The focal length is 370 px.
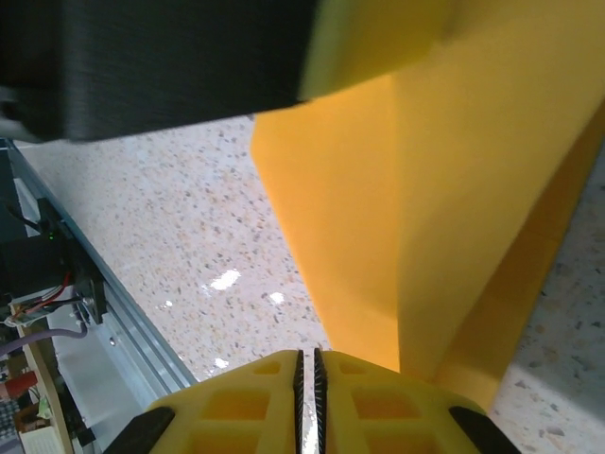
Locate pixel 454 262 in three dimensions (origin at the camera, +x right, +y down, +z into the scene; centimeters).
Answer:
(4.0, 0.8, 9.7)

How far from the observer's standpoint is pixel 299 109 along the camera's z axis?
0.12 meters

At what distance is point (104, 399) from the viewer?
0.52m

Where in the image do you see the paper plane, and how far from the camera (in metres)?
[425,218], 0.100 metres

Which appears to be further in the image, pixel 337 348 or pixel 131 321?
pixel 131 321

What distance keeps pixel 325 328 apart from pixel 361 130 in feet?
0.25

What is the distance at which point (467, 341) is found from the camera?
0.327 feet

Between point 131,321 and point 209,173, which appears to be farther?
point 131,321

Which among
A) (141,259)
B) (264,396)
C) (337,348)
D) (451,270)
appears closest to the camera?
(264,396)

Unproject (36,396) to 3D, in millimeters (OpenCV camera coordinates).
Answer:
(-1180, 732, 1615)

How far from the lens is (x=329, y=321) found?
0.461 ft

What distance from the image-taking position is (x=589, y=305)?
0.08 metres

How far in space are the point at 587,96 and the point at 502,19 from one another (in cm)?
2.3

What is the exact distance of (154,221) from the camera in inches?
9.37

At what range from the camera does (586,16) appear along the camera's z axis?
67 millimetres

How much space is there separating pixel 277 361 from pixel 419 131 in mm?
67

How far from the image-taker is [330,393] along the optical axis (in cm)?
6.7

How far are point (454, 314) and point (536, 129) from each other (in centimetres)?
5.1
